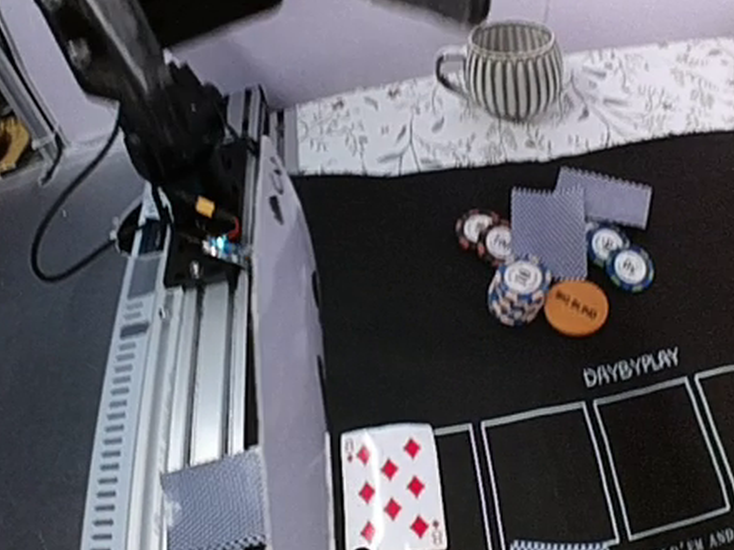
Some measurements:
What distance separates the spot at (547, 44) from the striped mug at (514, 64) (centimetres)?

~5.8 centimetres

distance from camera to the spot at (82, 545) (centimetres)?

~33.7 centimetres

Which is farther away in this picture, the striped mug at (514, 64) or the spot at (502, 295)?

the striped mug at (514, 64)

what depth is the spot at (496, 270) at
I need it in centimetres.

~43.3 centimetres

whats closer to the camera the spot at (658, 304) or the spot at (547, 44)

the spot at (658, 304)

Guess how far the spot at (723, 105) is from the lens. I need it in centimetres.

~52.0 centimetres

